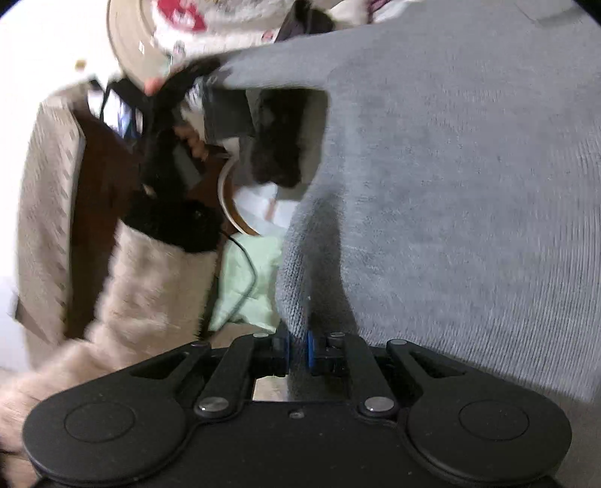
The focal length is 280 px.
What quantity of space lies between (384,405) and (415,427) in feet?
0.03

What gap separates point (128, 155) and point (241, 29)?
47.8cm

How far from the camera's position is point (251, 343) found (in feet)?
0.30

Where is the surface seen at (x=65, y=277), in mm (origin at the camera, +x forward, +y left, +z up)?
(578, 640, -46)

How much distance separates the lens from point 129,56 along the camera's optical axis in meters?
0.88

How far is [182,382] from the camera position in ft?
0.21

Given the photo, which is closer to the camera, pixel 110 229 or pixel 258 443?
pixel 258 443

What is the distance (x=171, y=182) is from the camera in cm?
30.0

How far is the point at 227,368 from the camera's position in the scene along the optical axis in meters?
0.07

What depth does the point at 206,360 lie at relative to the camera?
3.29 inches

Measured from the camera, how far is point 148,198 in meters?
0.30

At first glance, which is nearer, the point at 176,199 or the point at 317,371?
the point at 317,371

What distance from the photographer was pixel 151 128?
10.54 inches

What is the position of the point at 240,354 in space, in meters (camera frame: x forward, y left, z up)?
(0.083, 0.018, -0.030)

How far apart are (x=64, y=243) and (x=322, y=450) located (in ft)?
2.67

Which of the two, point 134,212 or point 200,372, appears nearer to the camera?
point 200,372
